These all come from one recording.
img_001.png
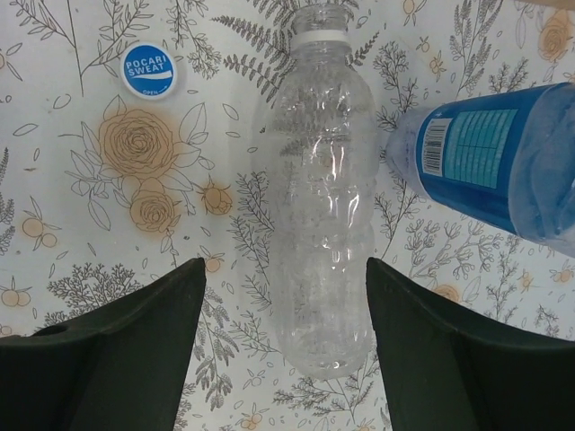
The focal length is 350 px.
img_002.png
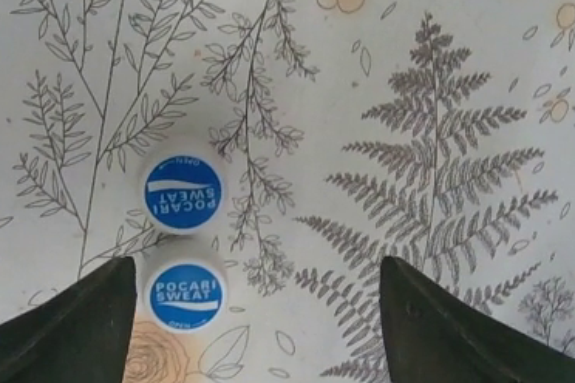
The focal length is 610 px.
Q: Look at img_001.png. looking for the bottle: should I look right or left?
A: Right.
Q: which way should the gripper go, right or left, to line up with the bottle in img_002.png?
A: Left.
